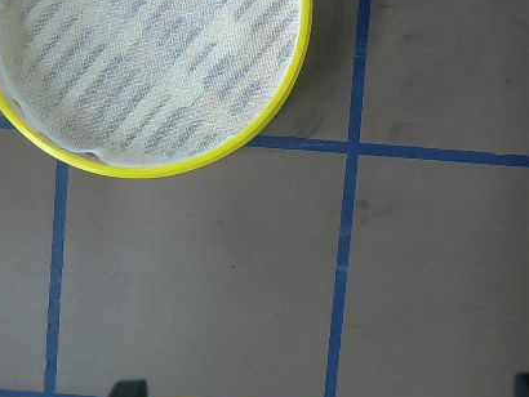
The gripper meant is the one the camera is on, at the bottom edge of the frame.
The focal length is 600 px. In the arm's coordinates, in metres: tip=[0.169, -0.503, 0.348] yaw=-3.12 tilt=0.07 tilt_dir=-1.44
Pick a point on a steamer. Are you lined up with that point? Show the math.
Steamer: at (138, 18)
Going straight down, the gripper lands at: (301, 227)
Gap right in the picture ~ -0.111 m
Gap up in the picture ~ 0.157 m
Picture right, in the arm's axes = (cos(yaw), sin(yaw)) = (cos(-3.12), sin(-3.12)) = (-1.000, -0.022)
Picture up, in the arm's axes = (-sin(yaw), cos(yaw)) = (0.022, -1.000)
Move = gap right * picture right + gap up * picture up = -0.111 * (-1.000, -0.022) + 0.157 * (0.022, -1.000) = (0.114, -0.155) m
New position = tip + move = (0.169, -0.503) + (0.114, -0.155) = (0.283, -0.658) m
Distance to move = sqrt(0.114**2 + (-0.155)**2) = 0.192 m
Lined up (within 0.02 m)? 0.192 >= 0.02, so no
